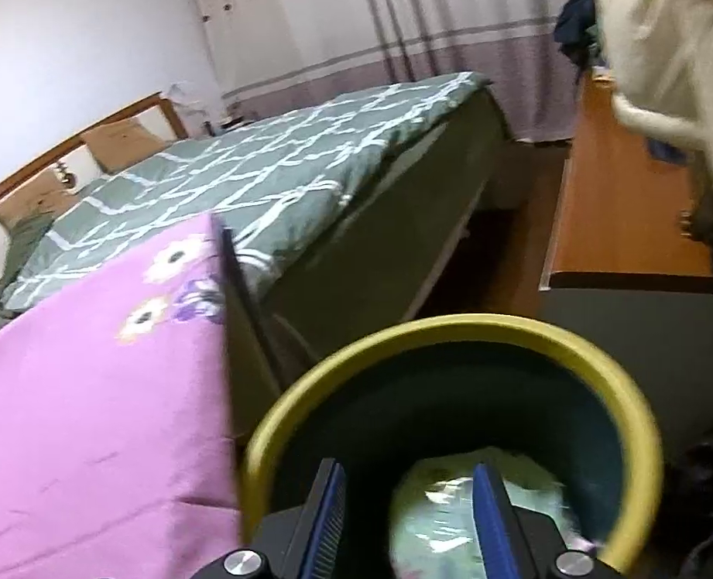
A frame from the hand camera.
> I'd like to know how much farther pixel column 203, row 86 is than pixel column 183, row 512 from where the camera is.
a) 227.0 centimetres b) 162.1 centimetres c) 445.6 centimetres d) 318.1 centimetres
d) 318.1 centimetres
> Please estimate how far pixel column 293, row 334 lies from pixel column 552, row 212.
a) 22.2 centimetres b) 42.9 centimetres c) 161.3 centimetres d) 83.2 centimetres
c) 161.3 centimetres
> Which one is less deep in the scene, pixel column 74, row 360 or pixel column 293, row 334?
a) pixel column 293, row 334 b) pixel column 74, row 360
b) pixel column 74, row 360
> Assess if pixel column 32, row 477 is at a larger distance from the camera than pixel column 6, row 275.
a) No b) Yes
a) No
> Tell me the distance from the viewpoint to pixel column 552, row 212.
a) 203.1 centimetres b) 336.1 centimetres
a) 203.1 centimetres
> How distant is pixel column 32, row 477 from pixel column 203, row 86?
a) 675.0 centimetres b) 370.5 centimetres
b) 370.5 centimetres
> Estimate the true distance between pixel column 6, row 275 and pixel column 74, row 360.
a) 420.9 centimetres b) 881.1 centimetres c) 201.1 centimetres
c) 201.1 centimetres
